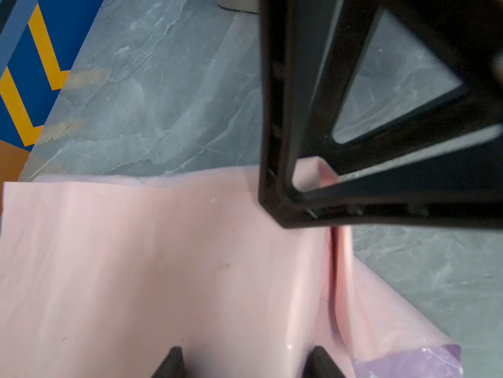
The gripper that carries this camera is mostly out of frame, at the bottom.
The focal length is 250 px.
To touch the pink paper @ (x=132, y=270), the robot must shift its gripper 5.2 cm to the left, 1.6 cm up and 3.3 cm forward.
